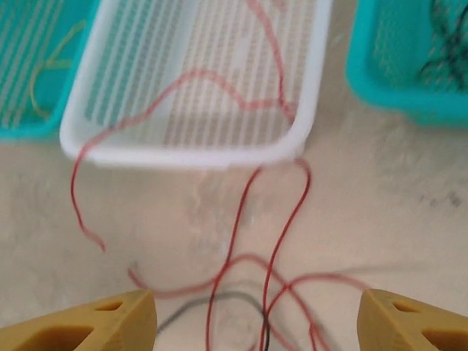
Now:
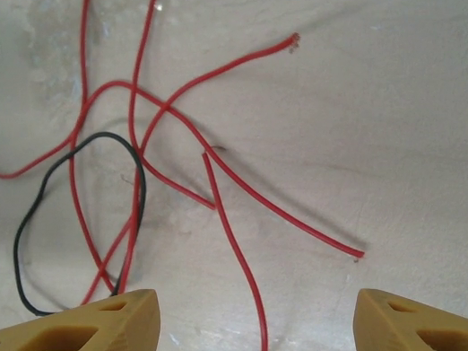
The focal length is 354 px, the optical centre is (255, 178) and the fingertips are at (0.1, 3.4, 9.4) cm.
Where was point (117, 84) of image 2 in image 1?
[253, 258]
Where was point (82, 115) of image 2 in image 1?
[222, 269]
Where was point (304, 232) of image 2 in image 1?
out of view
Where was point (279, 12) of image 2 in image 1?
[372, 252]
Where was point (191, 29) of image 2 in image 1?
[313, 242]
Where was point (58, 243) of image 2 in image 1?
out of view
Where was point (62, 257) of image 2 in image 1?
out of view
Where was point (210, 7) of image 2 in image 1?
[327, 233]
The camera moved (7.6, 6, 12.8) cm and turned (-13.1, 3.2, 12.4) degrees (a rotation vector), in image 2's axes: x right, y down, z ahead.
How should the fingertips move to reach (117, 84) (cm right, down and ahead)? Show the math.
In image 1: (253, 258)
Lens distortion: small
Without the rotation = (253, 258) rotated by (13.1, -3.2, -12.4) degrees = (242, 177)
Disparity in x = 242 - 117 = 125 px
Pixels from centre = 242 - 255 = -13 px
Depth = (focal length * move right - pixels from centre * move ahead) / disparity = (354 * 7.6 - (-13) * 12.8) / 125 = (2690.4 - (-166.4)) / 125 = 2856.8 / 125 = 22.9 cm
Right of the camera = (x - centre x) * depth / focal length = (117 - 255) * 22.9 / 354 = -8.9 cm
Down from the camera = (y - centre y) * depth / focal length = (84 - 178) * 22.9 / 354 = -6.1 cm
Offset = (right, down, depth) - fingertips = (-8.9, -6.1, 22.9) - (0.1, 3.4, 9.4) = (-9.0, -9.5, 13.5) cm
Between the fingers? no
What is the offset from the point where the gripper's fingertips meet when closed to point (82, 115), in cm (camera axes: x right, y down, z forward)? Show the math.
In image 1: (222, 269)
Lens distortion: small
Without the rotation = (222, 269) rotated by (13.1, -3.2, -12.4) degrees = (215, 194)
Disparity in x = 215 - 82 = 133 px
Pixels from centre = 215 - 255 = -40 px
Depth = (focal length * move right - pixels from centre * move ahead) / disparity = (354 * 7.6 - (-40) * 12.8) / 133 = (2690.4 - (-512)) / 133 = 3202.4 / 133 = 24.1 cm
Right of the camera = (x - centre x) * depth / focal length = (82 - 255) * 24.1 / 354 = -11.8 cm
Down from the camera = (y - centre y) * depth / focal length = (115 - 178) * 24.1 / 354 = -4.3 cm
Offset = (right, down, depth) - fingertips = (-11.8, -4.3, 24.1) - (0.1, 3.4, 9.4) = (-11.9, -7.7, 14.7) cm
Between the fingers? no
